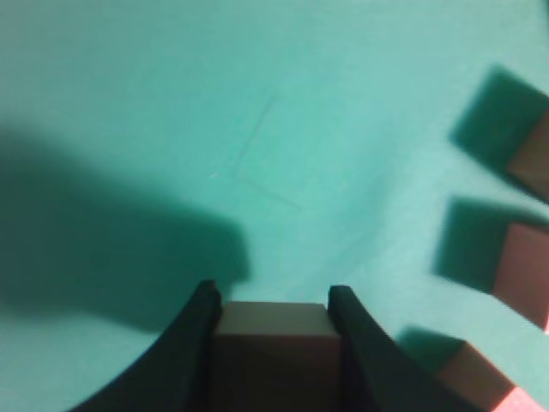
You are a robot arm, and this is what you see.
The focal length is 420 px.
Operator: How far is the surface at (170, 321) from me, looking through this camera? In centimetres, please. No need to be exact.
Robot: 15 centimetres
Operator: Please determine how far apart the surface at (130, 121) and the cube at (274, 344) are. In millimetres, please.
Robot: 87 millimetres
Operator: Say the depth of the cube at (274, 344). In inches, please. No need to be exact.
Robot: 4 inches
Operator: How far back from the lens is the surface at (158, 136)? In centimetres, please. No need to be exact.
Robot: 14 centimetres
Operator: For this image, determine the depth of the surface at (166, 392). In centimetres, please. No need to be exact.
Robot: 7 centimetres
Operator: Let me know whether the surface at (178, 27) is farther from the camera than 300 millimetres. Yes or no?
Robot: No
